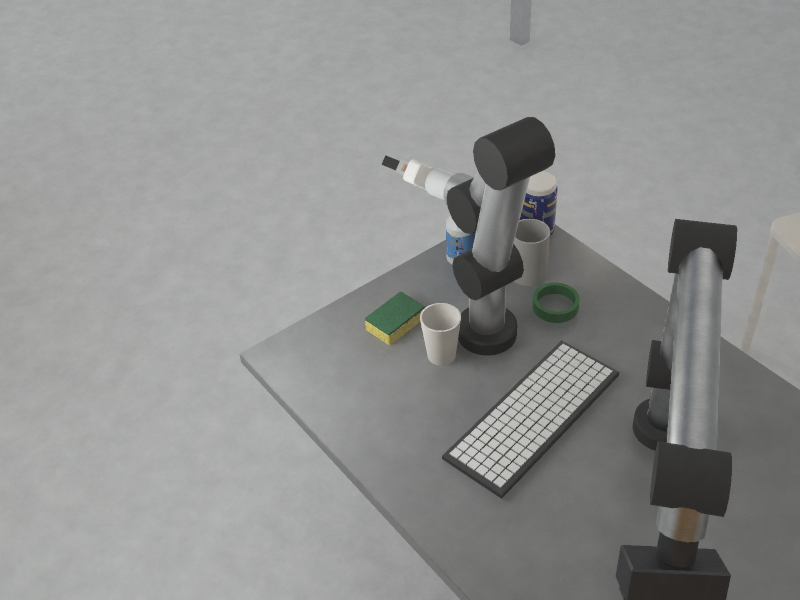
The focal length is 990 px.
whats closer to the camera the spot at pixel (681, 349) or the keyboard seen at (530, 418) -> spot at pixel (681, 349)
whats closer to the camera the jar seen at (541, 199) or the spot at pixel (244, 369) -> jar seen at (541, 199)
whats closer to the camera the sponge seen at (394, 318) or the spot at pixel (710, 375) -> spot at pixel (710, 375)
